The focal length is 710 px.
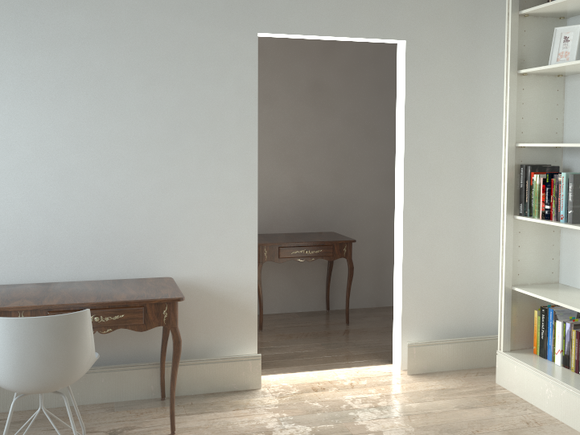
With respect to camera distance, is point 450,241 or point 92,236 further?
point 450,241

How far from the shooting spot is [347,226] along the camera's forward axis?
595 cm

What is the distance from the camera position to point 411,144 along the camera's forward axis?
4.28 meters

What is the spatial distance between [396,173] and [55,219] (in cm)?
200

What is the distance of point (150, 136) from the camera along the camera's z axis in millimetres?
3860

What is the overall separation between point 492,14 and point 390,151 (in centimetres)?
184

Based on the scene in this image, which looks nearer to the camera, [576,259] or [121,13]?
[121,13]

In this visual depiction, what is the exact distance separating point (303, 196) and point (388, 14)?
2015 millimetres

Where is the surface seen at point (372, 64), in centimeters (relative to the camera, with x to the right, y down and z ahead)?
(69, -127, 587)

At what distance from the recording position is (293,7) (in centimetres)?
400

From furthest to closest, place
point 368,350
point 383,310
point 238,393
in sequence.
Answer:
1. point 383,310
2. point 368,350
3. point 238,393

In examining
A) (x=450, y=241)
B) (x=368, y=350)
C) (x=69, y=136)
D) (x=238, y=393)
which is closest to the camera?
(x=69, y=136)

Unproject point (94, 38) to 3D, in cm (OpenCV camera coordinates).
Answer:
(-103, -94, 373)

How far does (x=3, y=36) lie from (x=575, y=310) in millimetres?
3188

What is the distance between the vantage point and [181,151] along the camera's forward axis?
3913 millimetres

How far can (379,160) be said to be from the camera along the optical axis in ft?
19.6

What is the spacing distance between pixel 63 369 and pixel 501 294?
245 centimetres

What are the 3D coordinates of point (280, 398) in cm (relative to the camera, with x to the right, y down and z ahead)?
(-5, 98, 392)

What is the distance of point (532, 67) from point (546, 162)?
1.79ft

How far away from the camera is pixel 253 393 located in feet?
13.1

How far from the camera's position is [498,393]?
3.99 m

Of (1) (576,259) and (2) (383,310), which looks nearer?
(1) (576,259)

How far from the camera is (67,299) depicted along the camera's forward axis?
130 inches
